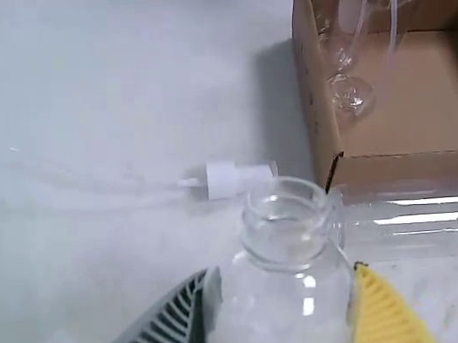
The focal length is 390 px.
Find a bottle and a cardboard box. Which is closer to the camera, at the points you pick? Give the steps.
Bottle: at (414, 219), depth ≈ 23.7 cm
Cardboard box: at (455, 117), depth ≈ 27.5 cm
Depths: 23.7 < 27.5
Closer to the camera: bottle
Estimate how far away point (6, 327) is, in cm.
20.2
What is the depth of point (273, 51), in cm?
31.0
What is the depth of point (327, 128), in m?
0.212
